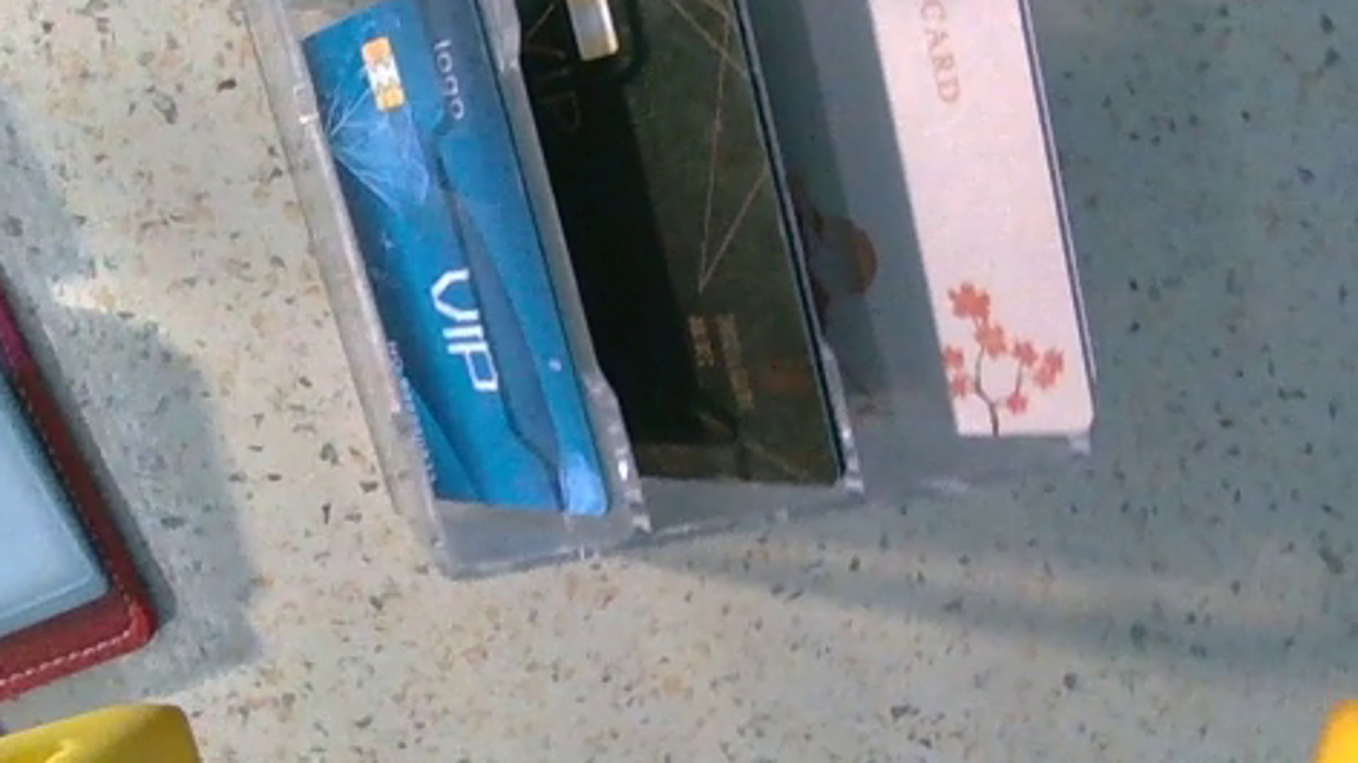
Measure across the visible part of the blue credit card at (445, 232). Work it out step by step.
Actual size ≈ 8.5 cm
Edges: (383, 1), (520, 506)
Size in pixels = √((520 − 383)² + (506 − 1)²) = 523 px
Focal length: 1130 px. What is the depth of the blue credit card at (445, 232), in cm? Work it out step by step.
Distance = focal length × actual size / size in pixels = 1130 × 8.5 / 523 = 18.4 cm
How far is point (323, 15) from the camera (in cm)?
20.3
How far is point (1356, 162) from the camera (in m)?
0.223
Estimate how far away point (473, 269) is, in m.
0.180
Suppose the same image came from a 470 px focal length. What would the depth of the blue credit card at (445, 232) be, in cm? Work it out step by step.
Distance = focal length × actual size / size in pixels = 470 × 8.5 / 523 = 7.6 cm
